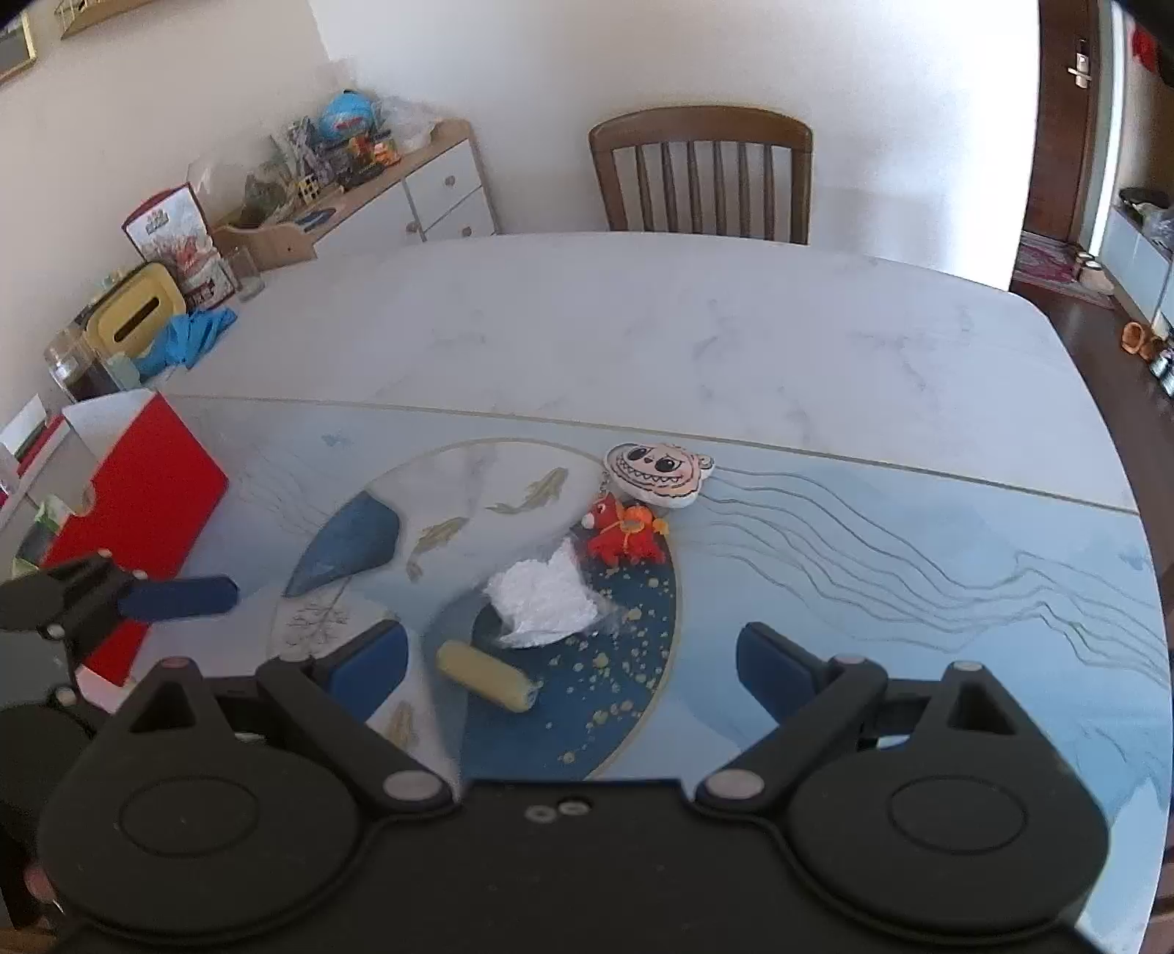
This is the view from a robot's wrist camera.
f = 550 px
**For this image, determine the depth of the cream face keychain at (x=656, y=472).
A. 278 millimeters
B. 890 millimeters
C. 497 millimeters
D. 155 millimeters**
A

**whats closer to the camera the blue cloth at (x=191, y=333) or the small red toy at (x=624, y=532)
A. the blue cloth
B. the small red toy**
B

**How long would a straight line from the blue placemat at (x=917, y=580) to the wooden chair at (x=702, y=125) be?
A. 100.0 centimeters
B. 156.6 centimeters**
A

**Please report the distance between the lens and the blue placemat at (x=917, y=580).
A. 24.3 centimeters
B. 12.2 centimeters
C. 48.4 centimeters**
A

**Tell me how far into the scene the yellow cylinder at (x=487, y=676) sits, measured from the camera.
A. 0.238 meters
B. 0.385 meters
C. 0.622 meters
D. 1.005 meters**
A

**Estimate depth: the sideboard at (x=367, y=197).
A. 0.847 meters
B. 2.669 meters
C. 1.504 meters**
A

